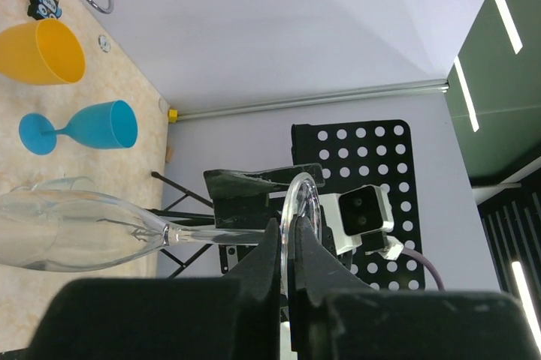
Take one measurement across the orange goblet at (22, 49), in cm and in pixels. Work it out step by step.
True size ≈ 7.4 cm
Edges: (20, 24), (27, 83)
Size in pixels = √((27 - 20)² + (83 - 24)²) = 59 px
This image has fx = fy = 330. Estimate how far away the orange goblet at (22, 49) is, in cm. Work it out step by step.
Depth = focal length · true size / size in pixels = 330 · 7.4 / 59 = 41.4 cm
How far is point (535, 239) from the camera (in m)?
2.38
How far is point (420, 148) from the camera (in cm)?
100.6
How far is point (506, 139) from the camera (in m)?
1.91
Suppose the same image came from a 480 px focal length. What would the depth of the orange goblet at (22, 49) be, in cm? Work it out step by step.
Depth = focal length · true size / size in pixels = 480 · 7.4 / 59 = 60.2 cm
